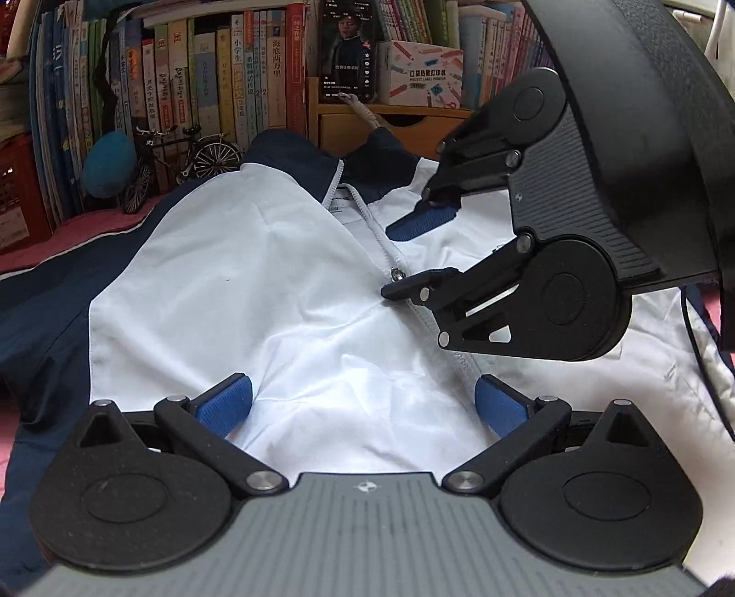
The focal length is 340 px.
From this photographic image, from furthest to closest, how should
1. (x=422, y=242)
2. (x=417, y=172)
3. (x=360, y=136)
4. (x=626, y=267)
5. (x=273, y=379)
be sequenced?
(x=360, y=136)
(x=417, y=172)
(x=422, y=242)
(x=273, y=379)
(x=626, y=267)

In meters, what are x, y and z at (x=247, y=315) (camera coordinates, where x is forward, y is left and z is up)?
(0.173, 0.062, -0.009)

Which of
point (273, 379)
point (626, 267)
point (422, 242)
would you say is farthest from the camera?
point (422, 242)

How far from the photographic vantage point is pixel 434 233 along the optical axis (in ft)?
0.855

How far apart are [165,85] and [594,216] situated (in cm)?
44.5

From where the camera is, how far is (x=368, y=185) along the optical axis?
1.092ft

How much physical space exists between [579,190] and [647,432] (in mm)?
81

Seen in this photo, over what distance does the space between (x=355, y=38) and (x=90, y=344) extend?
0.452 m

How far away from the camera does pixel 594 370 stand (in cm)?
16.0

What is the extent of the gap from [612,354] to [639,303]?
2.31 inches

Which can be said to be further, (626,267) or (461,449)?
(461,449)

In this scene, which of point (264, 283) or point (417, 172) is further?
point (417, 172)

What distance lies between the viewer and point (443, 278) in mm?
158

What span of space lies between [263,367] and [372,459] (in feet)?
0.229

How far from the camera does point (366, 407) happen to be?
133 millimetres

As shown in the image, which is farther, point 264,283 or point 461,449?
point 264,283

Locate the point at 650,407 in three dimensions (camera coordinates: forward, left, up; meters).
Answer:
(0.138, -0.161, -0.062)

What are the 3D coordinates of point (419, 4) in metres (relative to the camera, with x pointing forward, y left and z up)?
(0.374, -0.080, 0.440)

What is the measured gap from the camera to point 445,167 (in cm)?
16.9

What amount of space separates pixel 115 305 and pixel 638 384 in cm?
30.7

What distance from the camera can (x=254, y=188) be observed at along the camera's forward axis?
0.825 ft

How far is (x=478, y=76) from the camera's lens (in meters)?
0.433

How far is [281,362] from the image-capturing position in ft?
0.511
